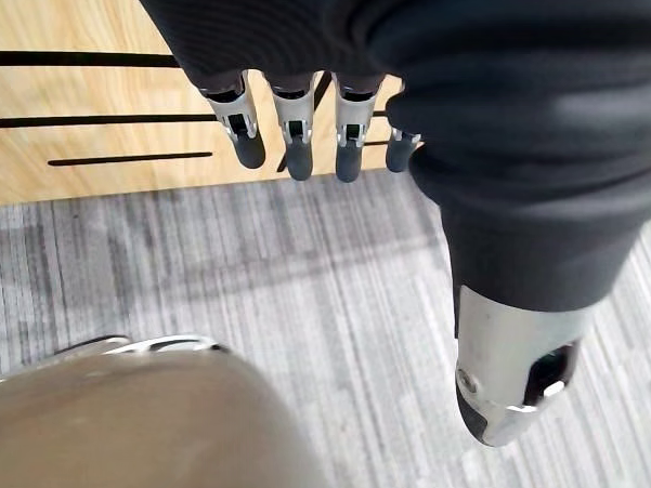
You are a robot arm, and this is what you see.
1. Which is farther away in this picture, the surface at (x=647, y=448) or the surface at (x=471, y=337)?
1. the surface at (x=647, y=448) 2. the surface at (x=471, y=337)
1
2. Which lies at a shorter distance from the camera: the surface at (x=379, y=325) or the surface at (x=36, y=330)?
1. the surface at (x=379, y=325) 2. the surface at (x=36, y=330)
2
3. how far away is the surface at (x=337, y=195) from the surface at (x=379, y=325)
1. 7.9 inches 2. 5.0 inches 3. 3.2 inches 4. 12.4 inches
4
